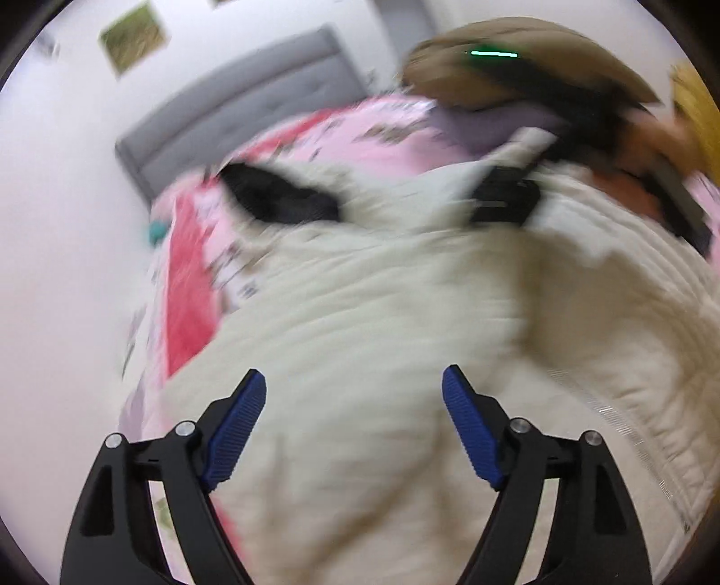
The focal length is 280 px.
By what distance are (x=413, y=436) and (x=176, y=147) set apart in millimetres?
1757

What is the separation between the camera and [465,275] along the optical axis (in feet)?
0.75

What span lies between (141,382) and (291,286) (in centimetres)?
45.0

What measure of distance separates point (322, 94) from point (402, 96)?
21.56 inches

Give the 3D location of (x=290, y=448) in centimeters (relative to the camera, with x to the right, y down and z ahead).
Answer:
(-4.8, 10.5, 17.6)

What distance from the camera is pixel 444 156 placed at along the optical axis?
1.538 ft

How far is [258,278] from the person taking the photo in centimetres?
39.9

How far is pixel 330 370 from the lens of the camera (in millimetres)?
209

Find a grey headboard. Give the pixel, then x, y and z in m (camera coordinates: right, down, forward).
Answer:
(234,108), at (-0.703, -1.122, 1.191)

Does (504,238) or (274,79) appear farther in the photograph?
(274,79)

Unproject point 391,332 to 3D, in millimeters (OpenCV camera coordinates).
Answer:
(27, 23, 215)

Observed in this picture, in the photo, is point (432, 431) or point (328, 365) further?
point (328, 365)

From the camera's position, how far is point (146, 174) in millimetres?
1139

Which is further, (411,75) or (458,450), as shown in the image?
(411,75)

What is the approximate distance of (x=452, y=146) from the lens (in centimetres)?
49.2

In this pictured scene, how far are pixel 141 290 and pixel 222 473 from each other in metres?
1.01

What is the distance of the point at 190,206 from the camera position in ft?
3.00

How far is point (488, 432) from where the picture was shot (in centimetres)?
7.0
